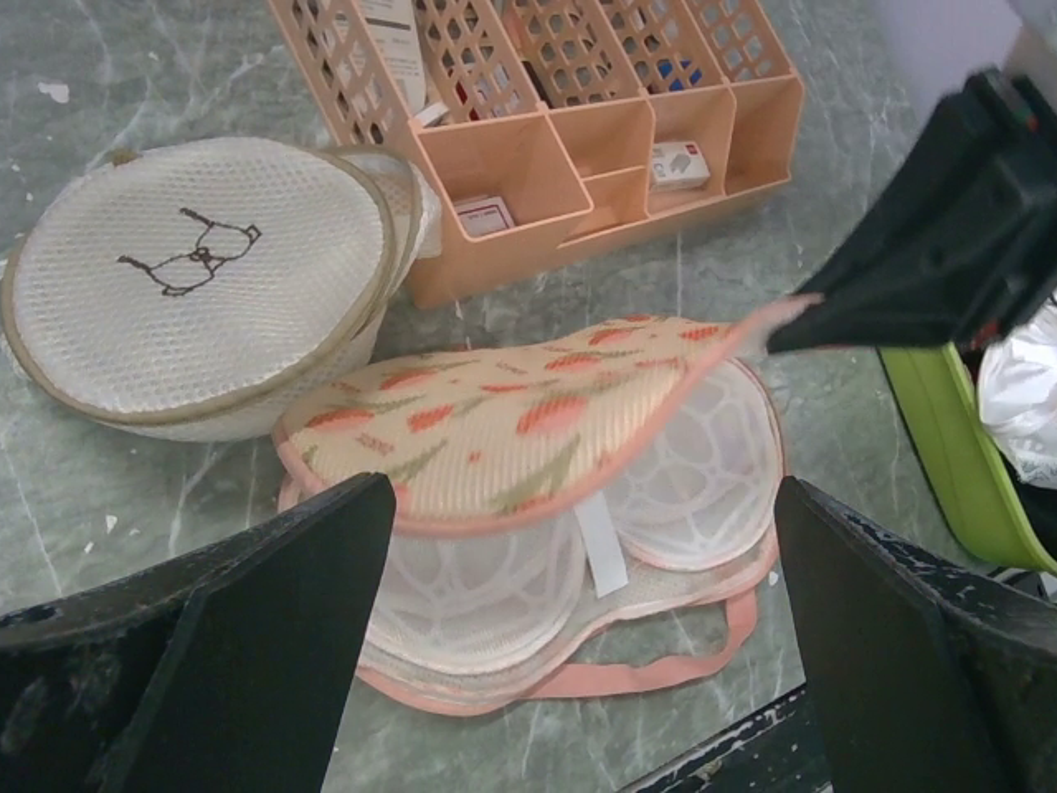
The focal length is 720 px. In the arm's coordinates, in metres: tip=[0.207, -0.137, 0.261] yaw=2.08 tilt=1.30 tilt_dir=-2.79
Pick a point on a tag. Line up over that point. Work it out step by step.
Tag: at (605, 587)
Where the gripper would land: (337, 592)
Gap right in the picture ≈ 0.145 m
Gap up in the picture ≈ 0.012 m
Picture right, in the arm's axes = (cos(yaw), sin(yaw)) = (cos(2.08), sin(2.08)) = (-0.487, 0.873)
Picture up, in the arm's axes = (-sin(yaw), cos(yaw)) = (-0.873, -0.487)
Move = gap right · picture right + gap up · picture up = 0.145 · (-0.487, 0.873) + 0.012 · (-0.873, -0.487) = (-0.081, 0.121) m
New position = tip + move = (0.207, -0.137) + (-0.081, 0.121) = (0.126, -0.016) m
Length of the move = √((-0.081)² + 0.121²) = 0.146 m
Lined up before moving (within 0.02 m)? 0.146 ≥ 0.02, so no
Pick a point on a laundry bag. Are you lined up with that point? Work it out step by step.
Laundry bag: at (207, 268)
Where the gripper would land: (337, 592)
Gap right in the picture ≈ -0.086 m
Gap up in the picture ≈ 0.126 m
Picture right, in the arm's axes = (cos(yaw), sin(yaw)) = (cos(2.08), sin(2.08)) = (-0.487, 0.873)
Picture up, in the arm's axes = (-sin(yaw), cos(yaw)) = (-0.873, -0.487)
Move = gap right · picture right + gap up · picture up = -0.086 · (-0.487, 0.873) + 0.126 · (-0.873, -0.487) = (-0.068, -0.136) m
New position = tip + move = (0.207, -0.137) + (-0.068, -0.136) = (0.139, -0.273) m
Length of the move = √((-0.068)² + (-0.136)²) = 0.152 m
Lined up (within 0.02 m)? 0.152 ≥ 0.02, so no
